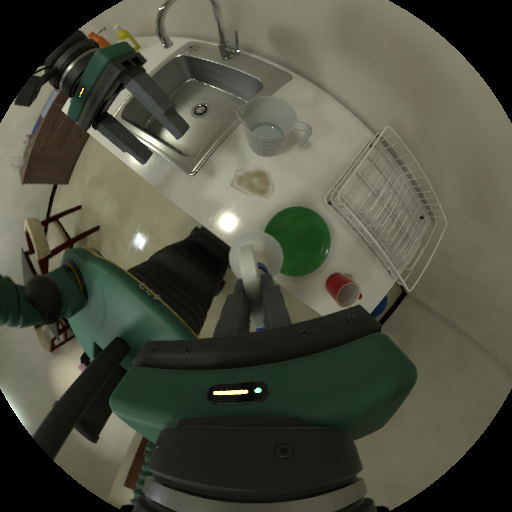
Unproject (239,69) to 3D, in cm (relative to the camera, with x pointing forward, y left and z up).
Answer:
(34.6, 5.7, 64.2)

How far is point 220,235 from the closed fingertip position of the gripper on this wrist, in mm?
332

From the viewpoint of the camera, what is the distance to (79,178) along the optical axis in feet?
3.95

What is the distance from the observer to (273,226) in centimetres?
46.8

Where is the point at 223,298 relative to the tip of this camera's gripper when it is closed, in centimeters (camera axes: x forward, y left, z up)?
(134.2, 29.5, -35.3)

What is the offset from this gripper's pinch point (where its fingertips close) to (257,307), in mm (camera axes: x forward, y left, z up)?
(-36, -1, -13)

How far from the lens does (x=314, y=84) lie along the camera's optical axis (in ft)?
1.19

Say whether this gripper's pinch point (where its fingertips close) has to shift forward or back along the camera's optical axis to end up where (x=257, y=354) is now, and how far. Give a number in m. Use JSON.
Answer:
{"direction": "back", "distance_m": 0.126}

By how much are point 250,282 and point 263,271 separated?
54 mm

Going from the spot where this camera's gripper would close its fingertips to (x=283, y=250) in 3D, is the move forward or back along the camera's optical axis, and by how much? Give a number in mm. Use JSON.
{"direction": "forward", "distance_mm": 306}

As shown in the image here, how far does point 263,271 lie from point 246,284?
0.179ft

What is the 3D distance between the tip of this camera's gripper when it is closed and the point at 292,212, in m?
0.33

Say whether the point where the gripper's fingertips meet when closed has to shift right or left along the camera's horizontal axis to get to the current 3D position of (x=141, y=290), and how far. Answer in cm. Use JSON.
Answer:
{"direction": "left", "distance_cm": 22.3}

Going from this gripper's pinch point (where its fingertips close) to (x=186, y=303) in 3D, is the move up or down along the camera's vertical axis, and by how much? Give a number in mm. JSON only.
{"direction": "down", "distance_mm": 115}

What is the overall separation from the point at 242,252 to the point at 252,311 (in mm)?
53

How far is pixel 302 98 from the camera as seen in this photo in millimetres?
380

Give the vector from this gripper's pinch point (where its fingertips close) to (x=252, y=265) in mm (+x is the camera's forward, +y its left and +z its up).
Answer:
(-37, 3, 24)

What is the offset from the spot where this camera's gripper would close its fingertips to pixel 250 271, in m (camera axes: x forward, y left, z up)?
(-0.038, 0.005, 0.019)

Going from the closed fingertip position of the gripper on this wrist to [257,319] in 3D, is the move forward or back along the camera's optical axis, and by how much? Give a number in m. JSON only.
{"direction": "back", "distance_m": 0.032}

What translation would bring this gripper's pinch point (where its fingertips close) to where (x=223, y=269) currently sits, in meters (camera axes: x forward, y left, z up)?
(0.608, 0.150, -0.030)
